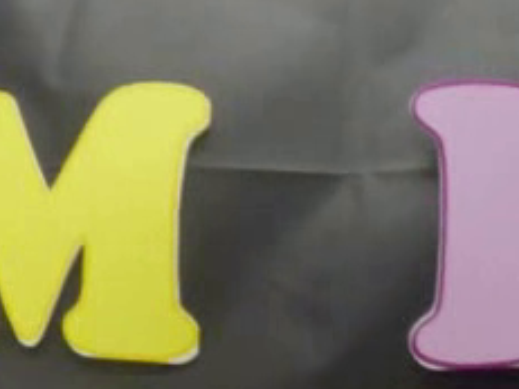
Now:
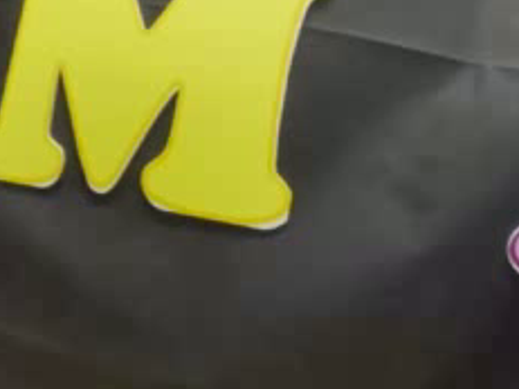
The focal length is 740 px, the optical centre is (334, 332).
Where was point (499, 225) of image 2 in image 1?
[398, 325]
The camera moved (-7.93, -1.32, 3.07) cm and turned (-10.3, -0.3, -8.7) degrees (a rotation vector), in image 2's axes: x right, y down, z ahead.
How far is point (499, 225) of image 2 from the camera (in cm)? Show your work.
Same point in image 1: (398, 325)
Lens distortion: too large to triangulate
Estimated depth: about 73.6 cm
